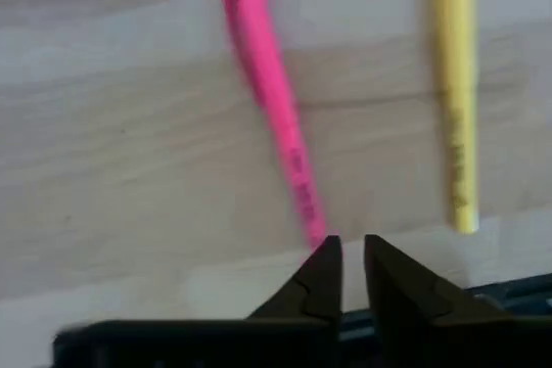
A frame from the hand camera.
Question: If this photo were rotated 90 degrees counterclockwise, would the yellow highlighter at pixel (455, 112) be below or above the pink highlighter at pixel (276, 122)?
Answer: Above

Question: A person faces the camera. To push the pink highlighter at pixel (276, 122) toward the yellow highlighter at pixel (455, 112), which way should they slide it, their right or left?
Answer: Left

